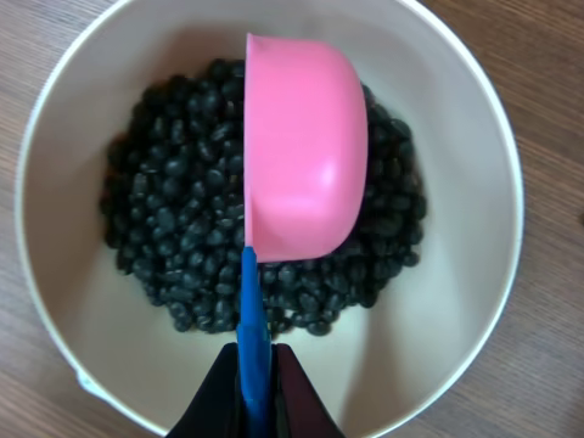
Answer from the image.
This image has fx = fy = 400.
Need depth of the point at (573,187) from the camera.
228 millimeters.
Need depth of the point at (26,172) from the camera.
130 millimeters.
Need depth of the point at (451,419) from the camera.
243 millimeters.
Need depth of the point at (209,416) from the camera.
60 millimeters.
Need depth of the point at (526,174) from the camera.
228 millimeters.
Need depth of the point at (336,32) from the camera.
149 millimeters.
